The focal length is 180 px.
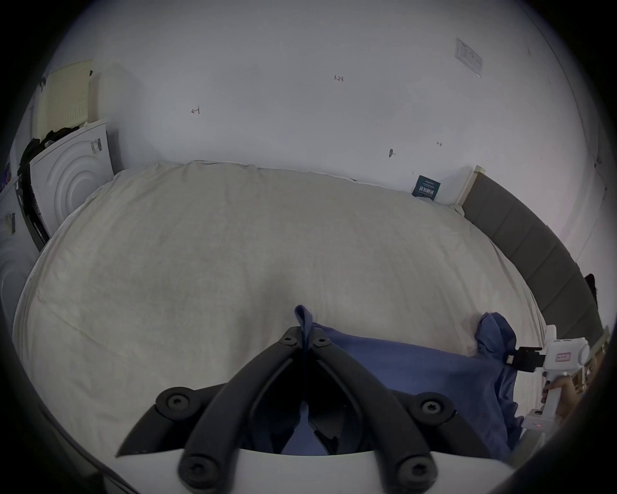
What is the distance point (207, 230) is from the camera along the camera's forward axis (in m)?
0.374

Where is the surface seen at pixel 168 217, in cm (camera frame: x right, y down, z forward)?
(-36.7, -8.0, 38.2)

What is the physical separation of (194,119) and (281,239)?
0.813 m

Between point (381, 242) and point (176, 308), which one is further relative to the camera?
point (381, 242)

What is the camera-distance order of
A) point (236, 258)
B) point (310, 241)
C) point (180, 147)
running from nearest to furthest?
point (236, 258) → point (310, 241) → point (180, 147)

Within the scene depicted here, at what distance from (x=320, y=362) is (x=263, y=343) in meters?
0.188

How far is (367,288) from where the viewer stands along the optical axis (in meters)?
0.338

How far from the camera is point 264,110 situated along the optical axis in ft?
2.126

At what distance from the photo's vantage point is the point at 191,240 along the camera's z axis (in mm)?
341

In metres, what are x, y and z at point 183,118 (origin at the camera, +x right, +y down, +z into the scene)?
(-0.616, -0.638, 0.613)

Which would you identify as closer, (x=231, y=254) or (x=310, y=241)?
(x=231, y=254)

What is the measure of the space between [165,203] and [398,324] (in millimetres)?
658

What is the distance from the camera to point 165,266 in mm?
280

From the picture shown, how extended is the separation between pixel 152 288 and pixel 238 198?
1.123 ft

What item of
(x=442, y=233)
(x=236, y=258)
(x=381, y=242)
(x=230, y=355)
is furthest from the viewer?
(x=442, y=233)

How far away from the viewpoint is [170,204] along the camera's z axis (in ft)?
1.392

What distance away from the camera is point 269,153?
78.8cm

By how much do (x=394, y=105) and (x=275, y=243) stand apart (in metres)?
0.840

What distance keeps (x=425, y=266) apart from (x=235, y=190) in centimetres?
60.0

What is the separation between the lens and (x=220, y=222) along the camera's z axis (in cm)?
40.4

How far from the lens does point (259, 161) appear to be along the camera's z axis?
31.81 inches

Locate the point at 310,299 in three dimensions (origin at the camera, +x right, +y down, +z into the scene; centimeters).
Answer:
(0.3, 8.7, 29.8)

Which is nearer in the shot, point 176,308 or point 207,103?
point 176,308
